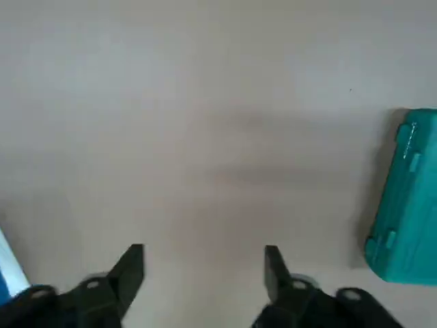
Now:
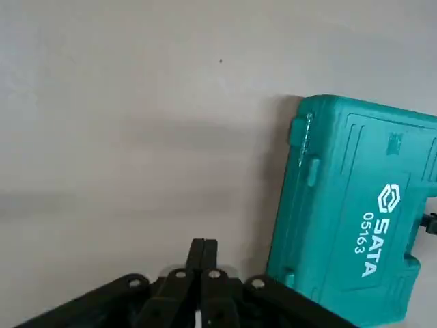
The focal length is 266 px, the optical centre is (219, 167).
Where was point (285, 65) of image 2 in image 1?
[397, 87]
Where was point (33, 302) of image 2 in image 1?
[233, 225]
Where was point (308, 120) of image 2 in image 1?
[413, 126]
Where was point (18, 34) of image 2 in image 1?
[245, 85]
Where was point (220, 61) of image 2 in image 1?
[350, 88]
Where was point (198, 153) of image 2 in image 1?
[331, 147]
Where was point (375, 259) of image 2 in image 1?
out of view
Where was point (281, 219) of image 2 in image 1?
[386, 195]
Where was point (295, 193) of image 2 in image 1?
[399, 176]
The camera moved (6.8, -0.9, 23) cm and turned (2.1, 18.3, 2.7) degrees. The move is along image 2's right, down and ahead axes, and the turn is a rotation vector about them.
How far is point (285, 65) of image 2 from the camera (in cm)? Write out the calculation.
In image 1: (397, 87)
Lens distortion: small
Without the rotation = (397, 87) rotated by (-2.1, -18.3, -2.7) degrees = (289, 102)
Parallax in y = 102 - 65 = 37 px
Pixels from centre = 102 - 167 = -65 px
Depth = (focal length · move down - pixels from centre · move ahead) / parallax = (266 · (-0.9) - (-65) · 23) / 37 = (-239.4 - (-1495)) / 37 = 1255.6 / 37 = 33.9 cm
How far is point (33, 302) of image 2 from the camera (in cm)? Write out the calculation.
In image 1: (233, 225)
Lens distortion: small
Without the rotation = (233, 225) rotated by (-2.1, -18.3, -2.7) degrees = (149, 239)
Parallax in x = 149 - 33 = 116 px
Pixels from centre = 149 - 219 = -70 px
Depth = (focal length · move right - pixels from centre · move ahead) / parallax = (266 · 6.8 - (-70) · 23) / 116 = (1808.8 - (-1610)) / 116 = 3418.8 / 116 = 29.5 cm
